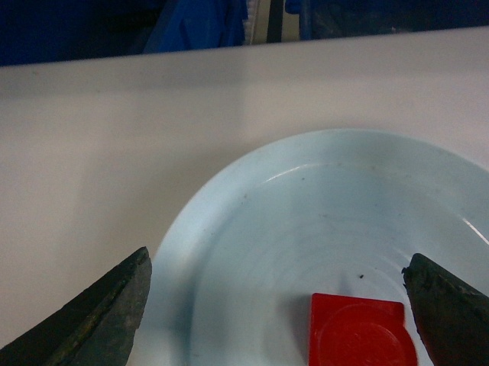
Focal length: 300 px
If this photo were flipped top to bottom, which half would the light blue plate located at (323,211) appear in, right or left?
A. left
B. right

B

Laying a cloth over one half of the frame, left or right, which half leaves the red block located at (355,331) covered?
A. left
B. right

B

